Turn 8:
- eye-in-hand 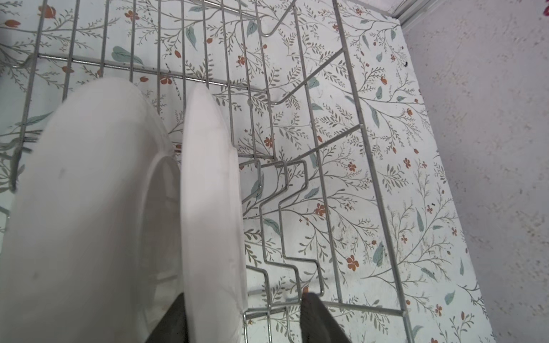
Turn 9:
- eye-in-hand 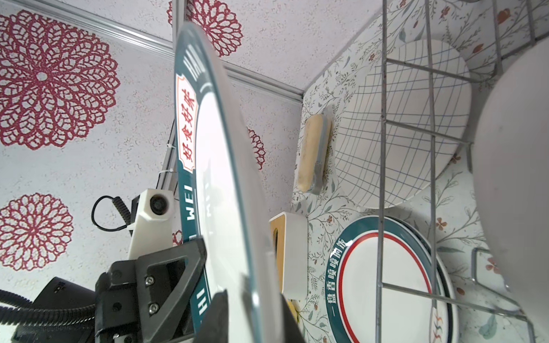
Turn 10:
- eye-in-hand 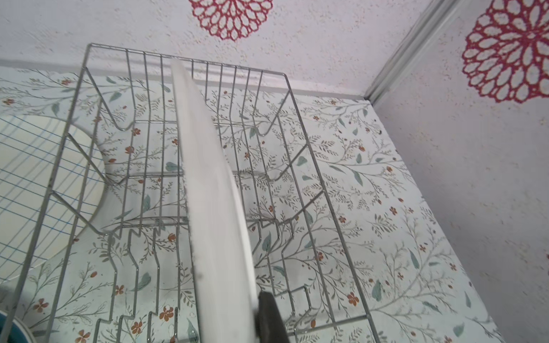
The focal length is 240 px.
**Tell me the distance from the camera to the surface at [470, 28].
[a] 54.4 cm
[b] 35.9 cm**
a

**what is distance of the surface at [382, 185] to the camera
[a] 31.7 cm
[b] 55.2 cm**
b

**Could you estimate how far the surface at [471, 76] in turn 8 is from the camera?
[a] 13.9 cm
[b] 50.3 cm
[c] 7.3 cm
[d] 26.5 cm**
b

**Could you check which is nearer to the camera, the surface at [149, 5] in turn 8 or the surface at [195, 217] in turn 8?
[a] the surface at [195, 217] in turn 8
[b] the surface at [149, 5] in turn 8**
a

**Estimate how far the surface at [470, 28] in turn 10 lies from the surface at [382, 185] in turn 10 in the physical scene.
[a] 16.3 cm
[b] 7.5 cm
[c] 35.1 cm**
c

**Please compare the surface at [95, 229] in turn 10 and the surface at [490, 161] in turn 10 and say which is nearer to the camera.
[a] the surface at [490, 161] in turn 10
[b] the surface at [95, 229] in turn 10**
b

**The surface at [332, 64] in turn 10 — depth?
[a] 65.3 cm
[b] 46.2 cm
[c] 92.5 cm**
a

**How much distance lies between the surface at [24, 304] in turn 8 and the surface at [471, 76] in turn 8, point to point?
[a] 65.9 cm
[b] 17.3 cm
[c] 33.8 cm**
a

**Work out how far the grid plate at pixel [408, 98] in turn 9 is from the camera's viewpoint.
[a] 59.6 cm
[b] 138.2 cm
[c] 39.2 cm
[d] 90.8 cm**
c

